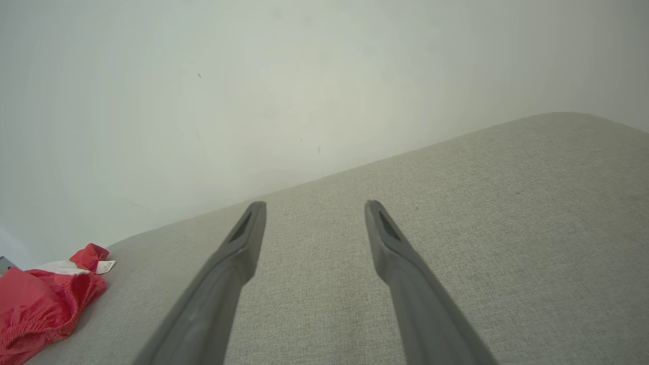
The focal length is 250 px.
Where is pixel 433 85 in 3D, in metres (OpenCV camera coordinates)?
(0.217, -0.191, 0.488)

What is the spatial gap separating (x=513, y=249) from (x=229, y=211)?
42.2 centimetres

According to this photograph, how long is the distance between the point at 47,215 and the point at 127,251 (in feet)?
1.815

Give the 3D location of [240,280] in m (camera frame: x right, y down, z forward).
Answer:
(-0.027, 0.032, 0.081)

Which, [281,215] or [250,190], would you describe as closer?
[281,215]

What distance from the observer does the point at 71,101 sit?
0.550 meters

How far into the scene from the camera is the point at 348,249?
0.865 ft

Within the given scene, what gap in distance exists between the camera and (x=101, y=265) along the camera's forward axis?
0.430 metres

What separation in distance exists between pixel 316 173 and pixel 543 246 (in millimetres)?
456

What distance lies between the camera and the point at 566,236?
19.7cm

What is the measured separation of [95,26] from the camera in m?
0.474

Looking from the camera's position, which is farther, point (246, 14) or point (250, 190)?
point (250, 190)

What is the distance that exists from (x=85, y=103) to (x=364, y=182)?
2.169 feet

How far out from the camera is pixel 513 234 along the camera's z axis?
0.707 ft

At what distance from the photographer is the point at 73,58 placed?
0.505 m

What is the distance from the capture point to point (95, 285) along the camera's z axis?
0.356 m

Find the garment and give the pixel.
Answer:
[46, 299]

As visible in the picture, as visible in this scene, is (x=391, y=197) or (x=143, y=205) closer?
(x=391, y=197)
